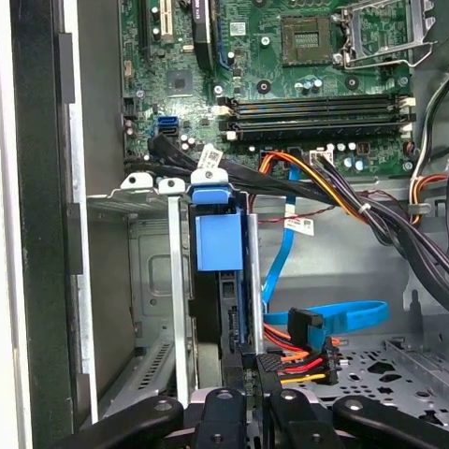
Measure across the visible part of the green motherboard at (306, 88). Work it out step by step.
Real size ≈ 24.4 cm
Endpoints: (123, 88), (410, 88)
Size in the image = 410 - 123 = 287 px
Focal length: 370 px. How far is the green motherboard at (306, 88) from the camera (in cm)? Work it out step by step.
Distance = focal length * real size / size in the image = 370 * 24.4 / 287 = 31.5 cm
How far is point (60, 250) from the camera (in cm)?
15.9
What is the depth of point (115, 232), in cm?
28.5
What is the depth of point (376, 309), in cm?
19.7
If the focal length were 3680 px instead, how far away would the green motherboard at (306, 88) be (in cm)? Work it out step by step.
Distance = focal length * real size / size in the image = 3680 * 24.4 / 287 = 312.9 cm
